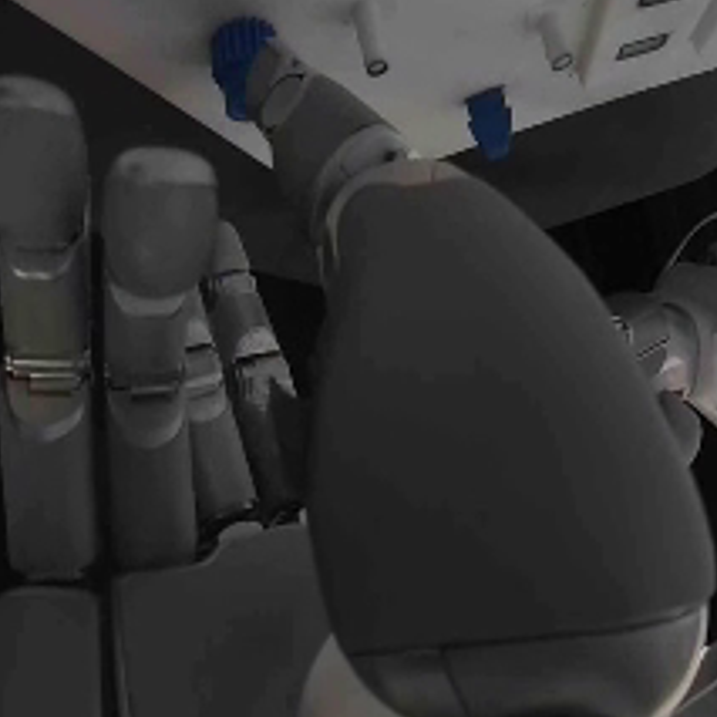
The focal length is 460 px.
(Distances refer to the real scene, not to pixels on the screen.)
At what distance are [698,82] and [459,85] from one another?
0.625ft

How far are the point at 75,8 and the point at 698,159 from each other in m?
0.60

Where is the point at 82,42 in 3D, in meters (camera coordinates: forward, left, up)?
(0.101, 0.081, 0.070)

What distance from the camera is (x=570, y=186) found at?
41.3cm

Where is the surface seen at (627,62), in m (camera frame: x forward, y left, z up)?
(0.166, -0.125, 0.103)

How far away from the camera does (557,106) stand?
221mm

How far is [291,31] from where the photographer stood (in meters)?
0.12

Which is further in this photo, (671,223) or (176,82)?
(671,223)

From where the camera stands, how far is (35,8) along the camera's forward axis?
0.08 meters

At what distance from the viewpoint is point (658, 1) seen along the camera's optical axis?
12.4 cm

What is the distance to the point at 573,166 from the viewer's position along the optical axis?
1.134 feet

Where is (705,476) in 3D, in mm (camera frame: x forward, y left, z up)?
(1157, -1051, -332)

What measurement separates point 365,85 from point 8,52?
13.1 cm

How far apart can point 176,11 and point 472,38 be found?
0.353 feet

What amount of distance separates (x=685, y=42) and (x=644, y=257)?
48.53 inches

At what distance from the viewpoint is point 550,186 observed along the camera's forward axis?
15.45 inches

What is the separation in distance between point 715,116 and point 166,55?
41.2cm

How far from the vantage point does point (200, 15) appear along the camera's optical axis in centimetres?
10.8

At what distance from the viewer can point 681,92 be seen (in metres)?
0.23
